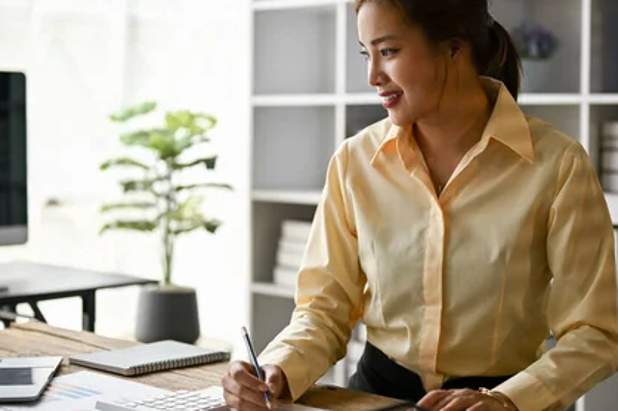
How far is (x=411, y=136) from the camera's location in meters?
1.93

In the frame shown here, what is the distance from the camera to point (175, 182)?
15.7 feet

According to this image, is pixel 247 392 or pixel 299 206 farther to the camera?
pixel 299 206

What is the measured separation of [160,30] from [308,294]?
2.94 m

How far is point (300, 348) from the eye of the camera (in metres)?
1.74

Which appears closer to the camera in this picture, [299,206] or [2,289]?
[2,289]

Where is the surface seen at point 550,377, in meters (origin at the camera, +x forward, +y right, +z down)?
(1.61, 0.35, 0.25)

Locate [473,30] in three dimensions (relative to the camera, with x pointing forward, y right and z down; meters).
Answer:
(1.86, 0.27, -0.29)

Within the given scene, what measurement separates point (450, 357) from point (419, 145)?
14.7 inches

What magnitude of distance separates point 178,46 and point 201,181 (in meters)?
0.58

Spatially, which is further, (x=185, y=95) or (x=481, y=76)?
(x=185, y=95)

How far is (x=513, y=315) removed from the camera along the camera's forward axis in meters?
1.79

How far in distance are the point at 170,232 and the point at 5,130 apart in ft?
3.22

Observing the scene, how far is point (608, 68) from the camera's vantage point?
3.27 m

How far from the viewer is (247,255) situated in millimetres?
4043

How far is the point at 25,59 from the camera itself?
13.5ft

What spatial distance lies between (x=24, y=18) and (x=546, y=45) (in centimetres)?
189

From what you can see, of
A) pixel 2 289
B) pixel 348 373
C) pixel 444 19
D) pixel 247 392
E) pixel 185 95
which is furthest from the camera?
pixel 185 95

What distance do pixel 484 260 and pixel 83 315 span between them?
171 centimetres

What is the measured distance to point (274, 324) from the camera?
4132 millimetres

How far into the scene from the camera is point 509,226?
1768mm

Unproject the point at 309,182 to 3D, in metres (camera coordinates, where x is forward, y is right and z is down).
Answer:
(4.16, 0.00, -0.08)

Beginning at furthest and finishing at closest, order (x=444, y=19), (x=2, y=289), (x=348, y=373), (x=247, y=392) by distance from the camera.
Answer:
1. (x=348, y=373)
2. (x=2, y=289)
3. (x=444, y=19)
4. (x=247, y=392)
